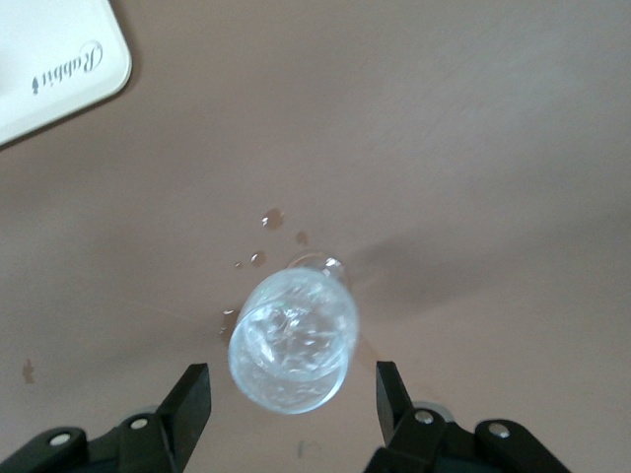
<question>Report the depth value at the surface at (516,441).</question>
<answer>97 millimetres</answer>
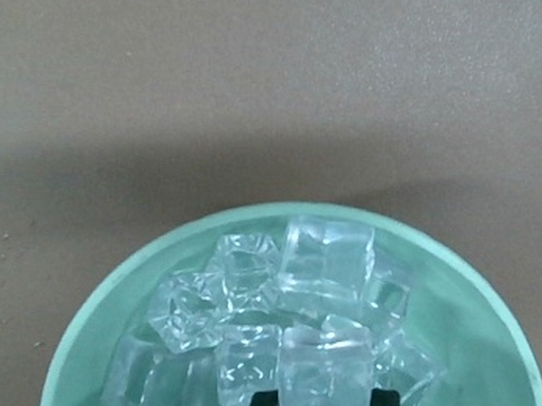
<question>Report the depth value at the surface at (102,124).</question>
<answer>208 millimetres</answer>
